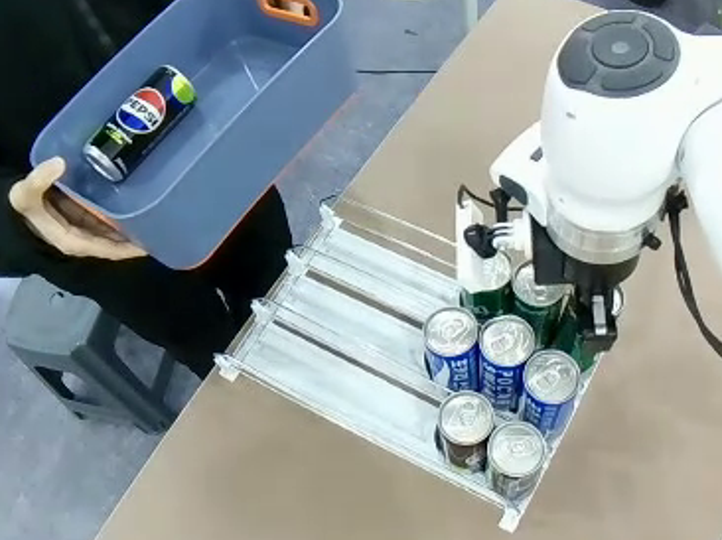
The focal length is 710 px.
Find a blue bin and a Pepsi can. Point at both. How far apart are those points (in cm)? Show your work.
Blue bin: pixel (221, 158), depth: about 54.9 cm
Pepsi can: pixel (450, 334), depth: about 65.1 cm
Offset in the image plane: about 23.8 cm
Depth offset = 65.1 - 54.9 = 10.2 cm
Distance = sqrt(offset in the image plane^2 + depth offset^2) = sqrt(23.8^2 + 10.2^2) = 25.9 cm
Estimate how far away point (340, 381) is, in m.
0.791
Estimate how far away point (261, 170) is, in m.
0.601
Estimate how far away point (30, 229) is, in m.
0.602
